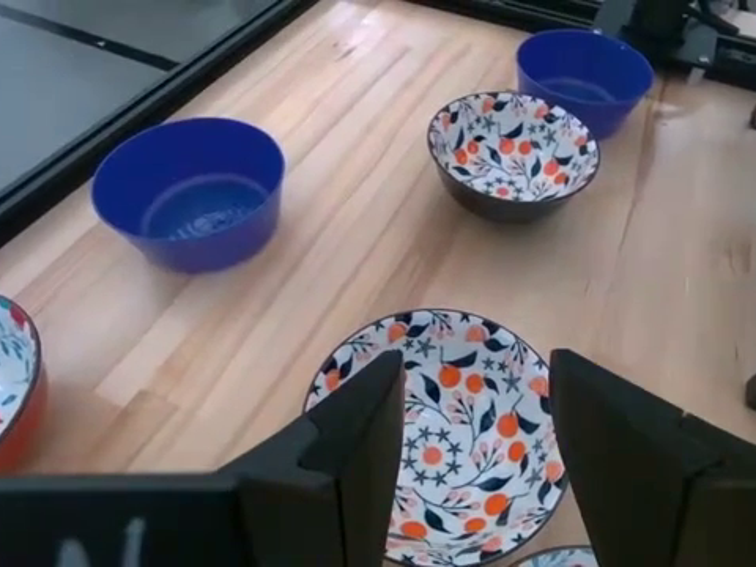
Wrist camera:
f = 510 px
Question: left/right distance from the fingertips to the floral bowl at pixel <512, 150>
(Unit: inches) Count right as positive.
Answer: +2.0

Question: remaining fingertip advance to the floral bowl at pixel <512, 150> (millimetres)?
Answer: 315

